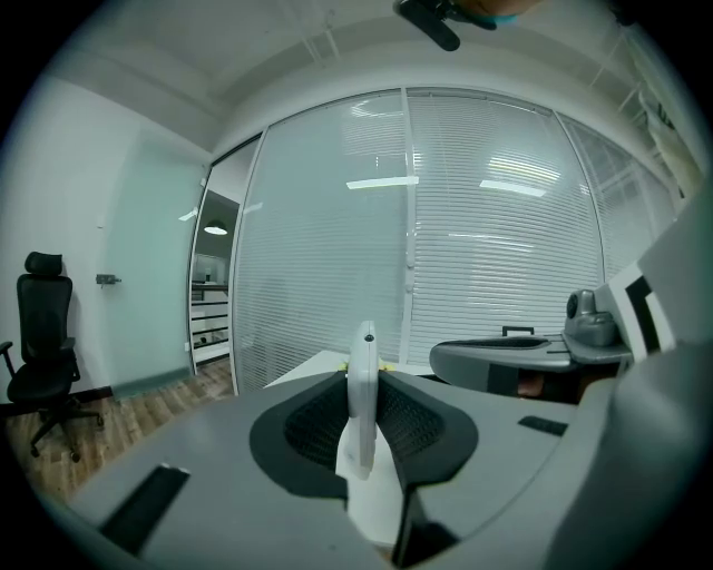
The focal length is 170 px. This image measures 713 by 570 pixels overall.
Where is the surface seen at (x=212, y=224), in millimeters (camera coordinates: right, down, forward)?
(-1687, -712, 1516)

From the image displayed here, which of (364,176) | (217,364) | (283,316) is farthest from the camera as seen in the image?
(217,364)

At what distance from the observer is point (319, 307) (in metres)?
0.803

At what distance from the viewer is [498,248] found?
577 mm

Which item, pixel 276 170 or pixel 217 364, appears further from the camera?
pixel 217 364

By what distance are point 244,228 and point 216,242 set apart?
1.033 metres

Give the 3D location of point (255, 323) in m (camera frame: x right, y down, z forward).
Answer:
(-0.635, 0.234, 0.933)

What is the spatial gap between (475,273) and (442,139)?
0.688 metres

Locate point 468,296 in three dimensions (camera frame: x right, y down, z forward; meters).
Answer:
(0.448, 0.045, 0.614)

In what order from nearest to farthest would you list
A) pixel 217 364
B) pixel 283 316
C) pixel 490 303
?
1. pixel 490 303
2. pixel 283 316
3. pixel 217 364

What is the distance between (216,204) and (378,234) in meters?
2.113

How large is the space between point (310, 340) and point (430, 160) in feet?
3.491

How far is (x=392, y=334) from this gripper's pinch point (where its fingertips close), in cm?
62.6

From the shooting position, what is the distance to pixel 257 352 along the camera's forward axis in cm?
93.3

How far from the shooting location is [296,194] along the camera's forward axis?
0.856 metres

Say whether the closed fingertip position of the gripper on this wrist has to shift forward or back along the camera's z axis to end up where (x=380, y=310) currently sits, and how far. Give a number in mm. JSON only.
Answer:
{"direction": "forward", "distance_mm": 607}

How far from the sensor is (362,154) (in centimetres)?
74.8

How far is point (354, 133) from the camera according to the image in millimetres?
762

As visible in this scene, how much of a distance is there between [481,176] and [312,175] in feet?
2.850

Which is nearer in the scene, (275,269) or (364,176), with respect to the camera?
(364,176)

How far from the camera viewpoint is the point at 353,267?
754 millimetres

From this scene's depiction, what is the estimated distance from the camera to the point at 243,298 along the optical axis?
96.9 centimetres

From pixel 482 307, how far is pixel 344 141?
43.14 inches

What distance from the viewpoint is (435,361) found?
0.140 m

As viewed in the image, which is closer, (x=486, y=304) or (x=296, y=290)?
(x=486, y=304)

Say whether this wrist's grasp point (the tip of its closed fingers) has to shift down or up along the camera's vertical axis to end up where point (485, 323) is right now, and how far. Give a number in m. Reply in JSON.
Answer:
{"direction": "down", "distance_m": 0.102}

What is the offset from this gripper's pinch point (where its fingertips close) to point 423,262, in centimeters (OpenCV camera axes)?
(26.3, -15.2, 55.7)
